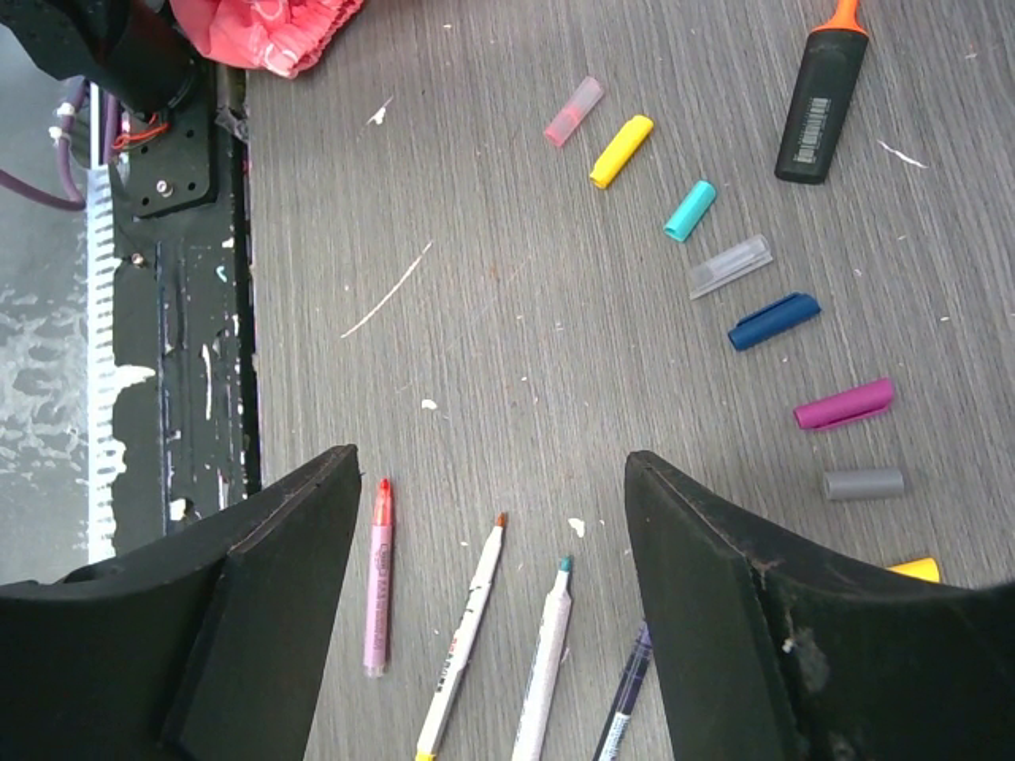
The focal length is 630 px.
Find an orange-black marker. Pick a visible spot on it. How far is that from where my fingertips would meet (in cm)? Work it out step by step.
Where the fingertips would meet: pixel (489, 462), depth: about 14.9 cm
Orange-black marker: pixel (822, 95), depth: about 30.0 cm
Ahead = object depth - fingertip depth = 30.0 - 14.9 = 15.1 cm
Right of the fingertips: about 15.9 cm
Down from the fingertips: about -16.0 cm
Total distance = sqrt(ahead^2 + right^2 + down^2) = sqrt(15.1^2 + 15.9^2 + (-16.0)^2) = 27.1 cm
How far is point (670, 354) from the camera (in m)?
0.318
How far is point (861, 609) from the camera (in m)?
0.053
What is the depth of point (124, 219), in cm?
44.2
